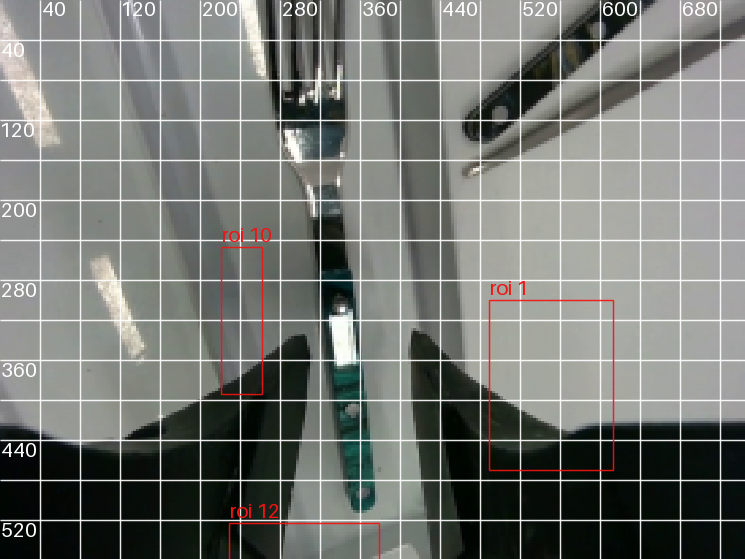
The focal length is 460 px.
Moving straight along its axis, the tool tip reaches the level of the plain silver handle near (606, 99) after 9.1 centimeters.
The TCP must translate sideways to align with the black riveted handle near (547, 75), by 6.8 centimeters right.
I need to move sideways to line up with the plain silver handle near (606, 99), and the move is 9.8 centimeters right.
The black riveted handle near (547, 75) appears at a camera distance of 16.6 centimeters.
